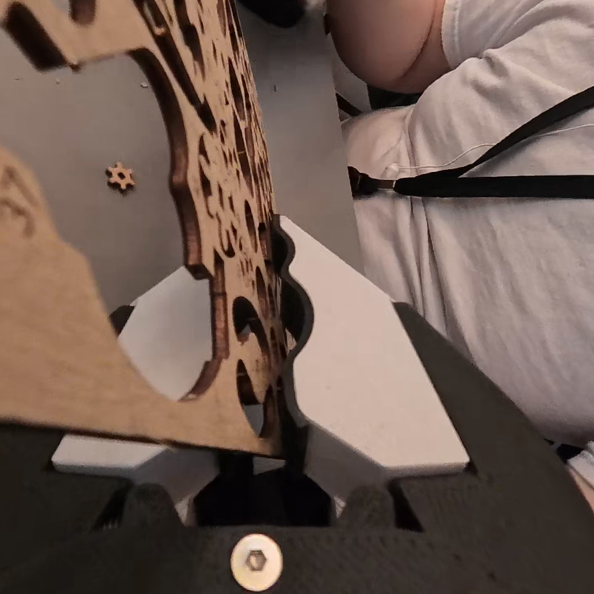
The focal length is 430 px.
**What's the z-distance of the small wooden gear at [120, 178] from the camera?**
About 0.175 m

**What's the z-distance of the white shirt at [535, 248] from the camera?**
About 0.319 m

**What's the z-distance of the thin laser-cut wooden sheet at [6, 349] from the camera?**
About 0.032 m

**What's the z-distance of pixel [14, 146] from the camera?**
About 0.148 m

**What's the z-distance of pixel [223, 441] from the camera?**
About 0.072 m

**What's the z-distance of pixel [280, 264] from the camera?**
About 0.128 m

